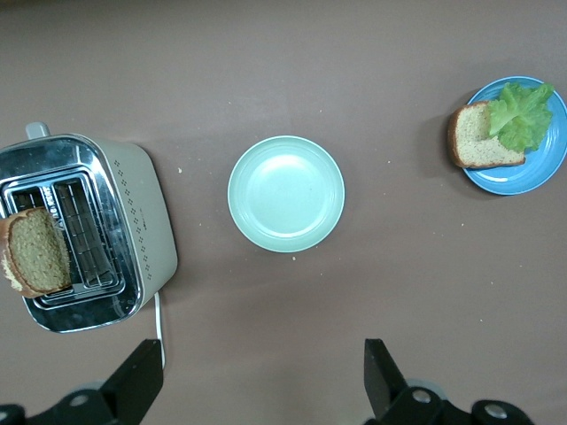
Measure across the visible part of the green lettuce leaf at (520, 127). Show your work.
Physical size ≈ 10.8 cm
Edge pixels: (520, 151), (521, 86)
Size in pixels = √((521 − 520)² + (151 − 86)²) = 65 px
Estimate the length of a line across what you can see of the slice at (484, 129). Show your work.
Physical size ≈ 10.6 cm
Edge pixels: (482, 102), (488, 166)
Size in pixels = √((488 − 482)² + (166 − 102)²) = 64 px
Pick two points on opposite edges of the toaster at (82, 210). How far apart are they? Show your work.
Physical size ≈ 24.3 cm
Edge pixels: (62, 134), (113, 322)
Size in pixels = √((113 − 62)² + (322 − 134)²) = 195 px
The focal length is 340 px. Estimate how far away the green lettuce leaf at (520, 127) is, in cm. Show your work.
Depth = focal length × physical size / size in pixels = 340 × 10.8 / 65 = 56.5 cm
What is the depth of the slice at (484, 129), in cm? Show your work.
Depth = focal length × physical size / size in pixels = 340 × 10.6 / 64 = 56.3 cm
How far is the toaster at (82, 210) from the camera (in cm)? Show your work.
Depth = focal length × physical size / size in pixels = 340 × 24.3 / 195 = 42.4 cm
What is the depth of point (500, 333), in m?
0.656
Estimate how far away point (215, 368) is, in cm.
65.0
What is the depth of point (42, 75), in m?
0.568
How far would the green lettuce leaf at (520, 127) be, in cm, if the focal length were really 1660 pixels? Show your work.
Depth = focal length × physical size / size in pixels = 1660 × 10.8 / 65 = 275.8 cm
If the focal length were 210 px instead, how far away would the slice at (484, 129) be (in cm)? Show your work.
Depth = focal length × physical size / size in pixels = 210 × 10.6 / 64 = 34.8 cm
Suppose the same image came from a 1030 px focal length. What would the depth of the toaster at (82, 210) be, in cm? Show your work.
Depth = focal length × physical size / size in pixels = 1030 × 24.3 / 195 = 128.4 cm
